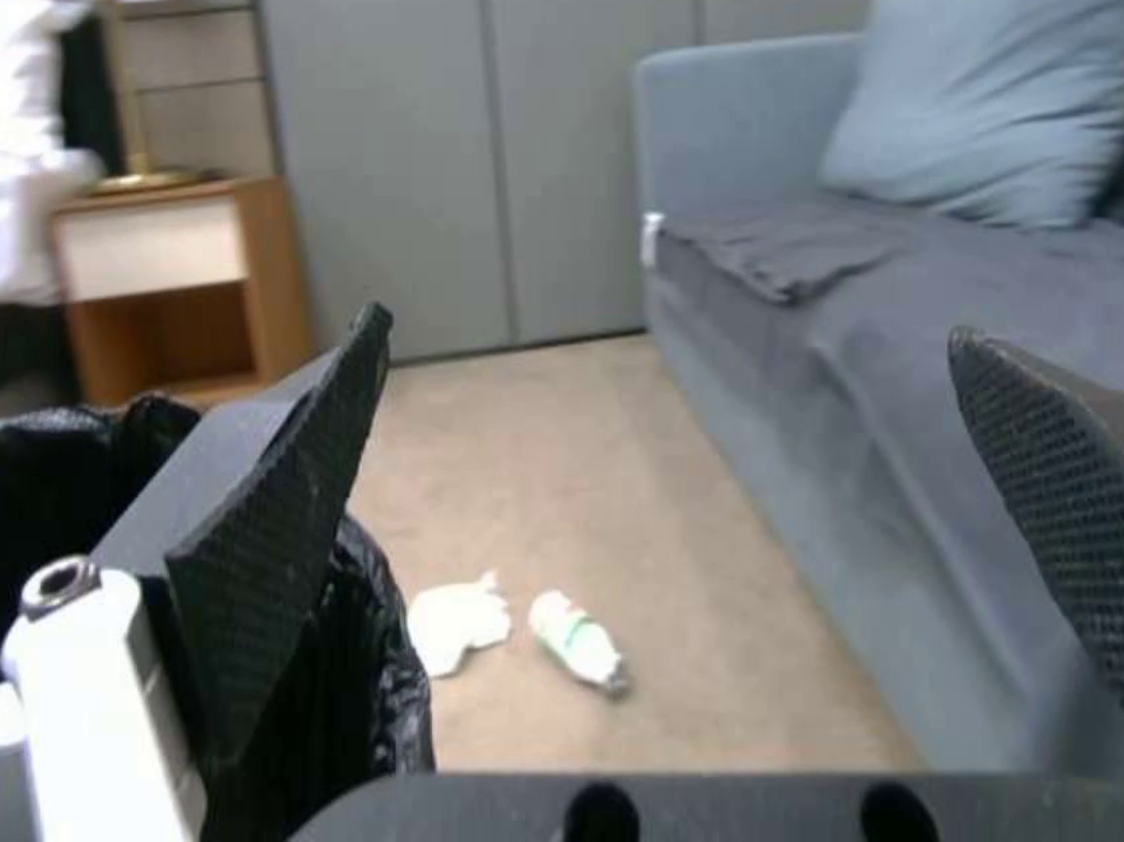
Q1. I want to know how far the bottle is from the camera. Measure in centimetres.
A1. 77.5 cm

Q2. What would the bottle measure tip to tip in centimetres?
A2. 14.8 cm

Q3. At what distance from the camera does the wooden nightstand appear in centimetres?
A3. 142.0 cm

